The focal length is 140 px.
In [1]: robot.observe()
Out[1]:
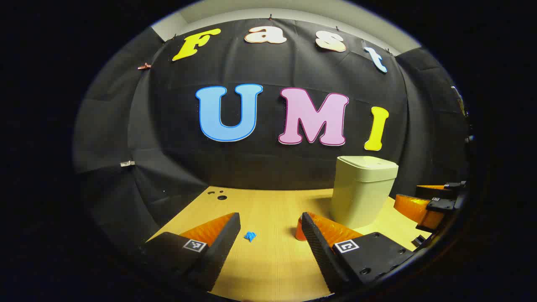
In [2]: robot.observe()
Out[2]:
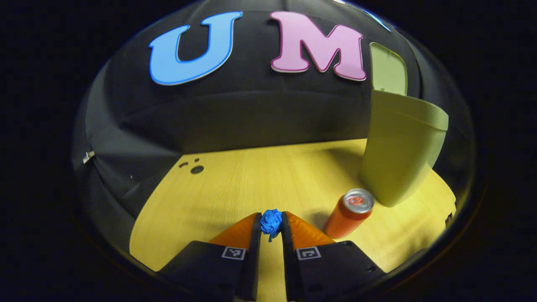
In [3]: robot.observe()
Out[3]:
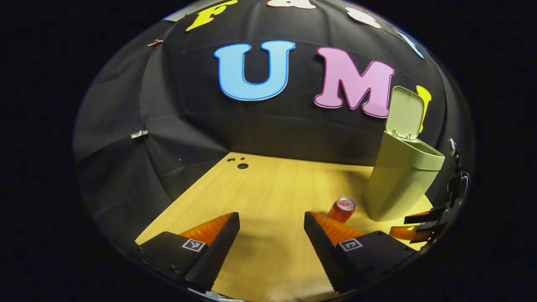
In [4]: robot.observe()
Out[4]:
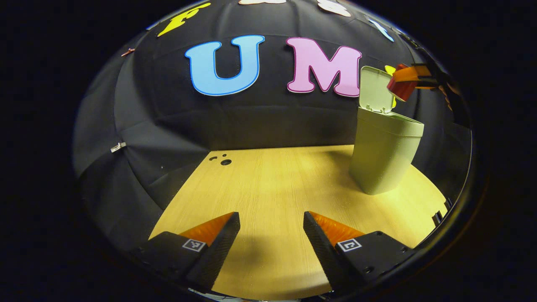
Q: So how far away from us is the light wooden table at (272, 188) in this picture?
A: Somewhere near 0.435m.
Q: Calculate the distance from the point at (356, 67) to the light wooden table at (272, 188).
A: Roughly 0.692m in a straight line.
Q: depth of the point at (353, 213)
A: Looks like 0.290m.
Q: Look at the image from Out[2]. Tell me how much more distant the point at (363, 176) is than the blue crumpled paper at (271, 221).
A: Roughly 0.210m.
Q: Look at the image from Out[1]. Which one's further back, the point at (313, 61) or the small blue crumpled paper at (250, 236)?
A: Probably the point at (313, 61).
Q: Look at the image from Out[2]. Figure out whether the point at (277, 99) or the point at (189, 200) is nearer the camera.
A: the point at (189, 200)
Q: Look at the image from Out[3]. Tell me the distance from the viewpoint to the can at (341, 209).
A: Looks like 0.258m.
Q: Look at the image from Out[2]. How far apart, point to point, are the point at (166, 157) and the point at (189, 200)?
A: ~0.332m
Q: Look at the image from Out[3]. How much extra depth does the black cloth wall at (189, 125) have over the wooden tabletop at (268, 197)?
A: About 0.175m.
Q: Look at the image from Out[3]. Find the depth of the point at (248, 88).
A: Looks like 0.472m.
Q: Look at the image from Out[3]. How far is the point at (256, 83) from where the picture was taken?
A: About 0.454m from the camera.
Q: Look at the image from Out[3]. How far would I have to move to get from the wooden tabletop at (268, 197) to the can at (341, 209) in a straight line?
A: Looks like 0.256m.
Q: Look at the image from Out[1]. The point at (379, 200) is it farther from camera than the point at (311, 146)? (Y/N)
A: N
